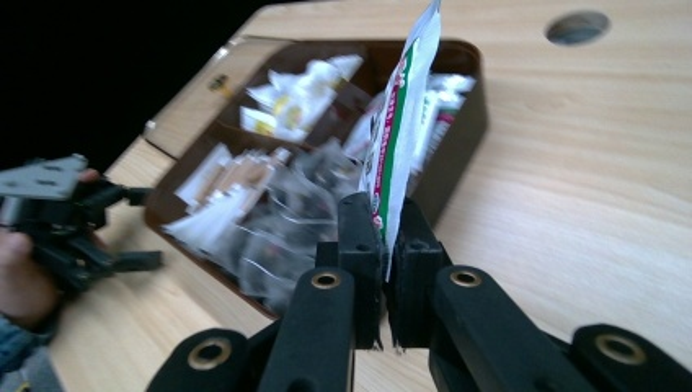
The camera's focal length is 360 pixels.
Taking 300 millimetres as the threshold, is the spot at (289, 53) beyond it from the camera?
Yes.
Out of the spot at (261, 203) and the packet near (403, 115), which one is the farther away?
The spot at (261, 203).
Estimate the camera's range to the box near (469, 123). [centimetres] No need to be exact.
26 centimetres.
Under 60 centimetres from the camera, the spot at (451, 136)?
Yes.
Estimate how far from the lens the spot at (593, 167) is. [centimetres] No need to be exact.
25 centimetres.
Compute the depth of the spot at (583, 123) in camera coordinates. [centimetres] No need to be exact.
27 centimetres.
